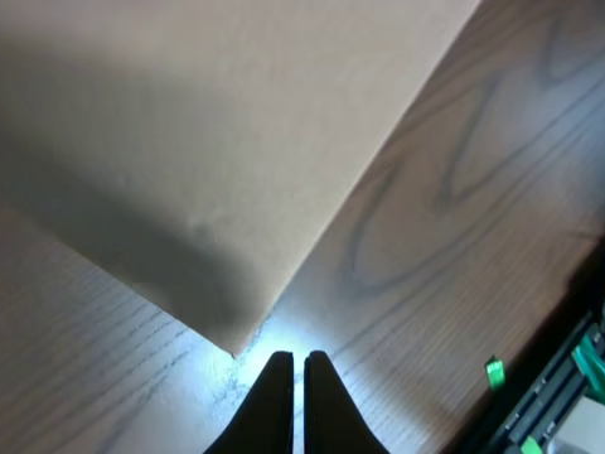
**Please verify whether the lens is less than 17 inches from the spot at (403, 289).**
Yes.

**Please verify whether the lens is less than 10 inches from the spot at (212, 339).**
Yes.

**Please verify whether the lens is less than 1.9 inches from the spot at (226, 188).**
No.

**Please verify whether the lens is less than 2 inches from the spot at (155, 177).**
No.

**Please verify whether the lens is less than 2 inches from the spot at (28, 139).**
No.

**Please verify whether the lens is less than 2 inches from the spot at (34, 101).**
No.

